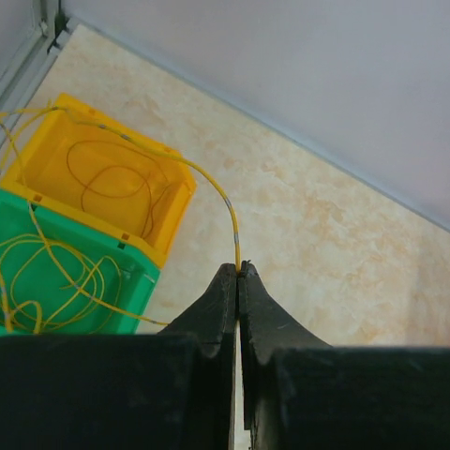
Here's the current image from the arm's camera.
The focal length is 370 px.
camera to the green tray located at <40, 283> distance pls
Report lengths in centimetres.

39.4

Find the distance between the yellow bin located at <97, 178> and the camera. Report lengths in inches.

17.6

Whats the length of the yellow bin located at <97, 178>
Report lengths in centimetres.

18.0

